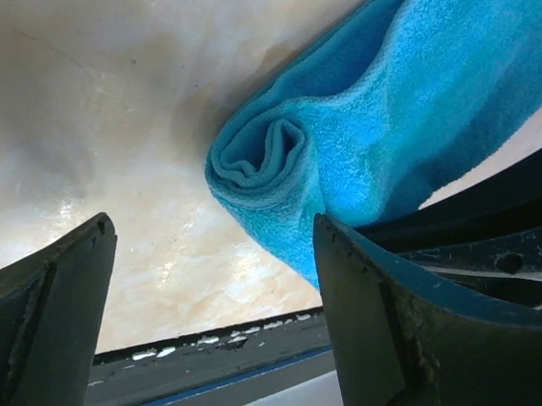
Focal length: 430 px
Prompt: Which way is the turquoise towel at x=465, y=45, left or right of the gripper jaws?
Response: right

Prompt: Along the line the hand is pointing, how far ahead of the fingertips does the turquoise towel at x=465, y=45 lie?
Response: approximately 7.4 cm

